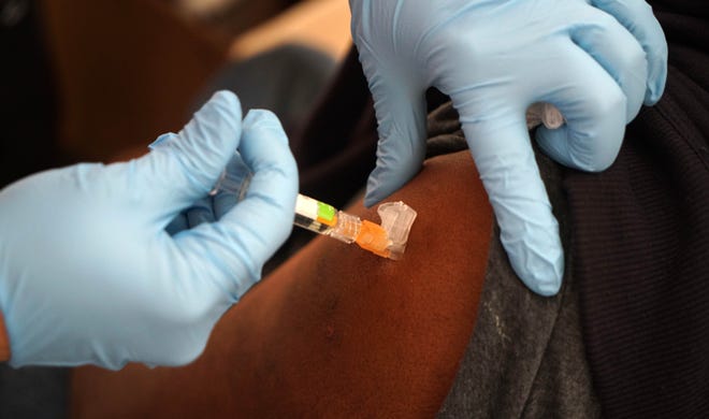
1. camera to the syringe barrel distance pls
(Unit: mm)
351 millimetres.
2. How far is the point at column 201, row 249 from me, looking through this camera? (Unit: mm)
329 millimetres.
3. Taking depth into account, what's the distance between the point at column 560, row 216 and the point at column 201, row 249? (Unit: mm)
127 millimetres.
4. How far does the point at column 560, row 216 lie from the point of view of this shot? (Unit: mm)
355 millimetres.
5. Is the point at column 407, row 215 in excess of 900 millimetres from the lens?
Nope.
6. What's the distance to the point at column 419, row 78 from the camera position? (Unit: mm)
372 millimetres.
